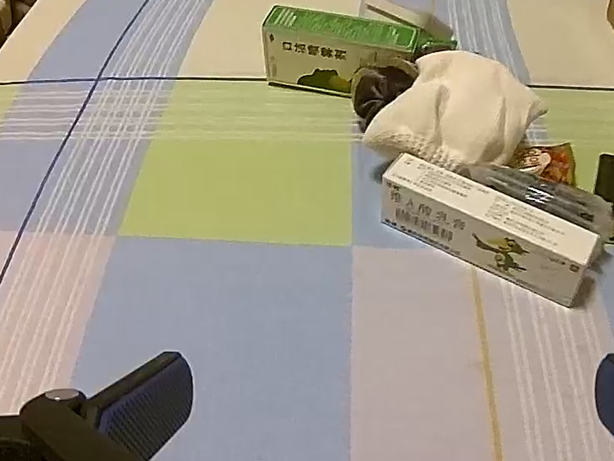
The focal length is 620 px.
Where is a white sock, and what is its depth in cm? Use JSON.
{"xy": [460, 110], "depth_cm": 38.0}
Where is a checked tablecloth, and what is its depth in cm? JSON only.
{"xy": [245, 296], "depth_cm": 33.5}
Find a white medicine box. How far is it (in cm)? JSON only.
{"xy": [488, 229], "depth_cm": 33.5}
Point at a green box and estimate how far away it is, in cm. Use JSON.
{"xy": [339, 48], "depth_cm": 43.5}
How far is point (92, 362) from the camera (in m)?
0.295
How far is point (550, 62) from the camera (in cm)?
52.0
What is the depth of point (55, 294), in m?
0.322
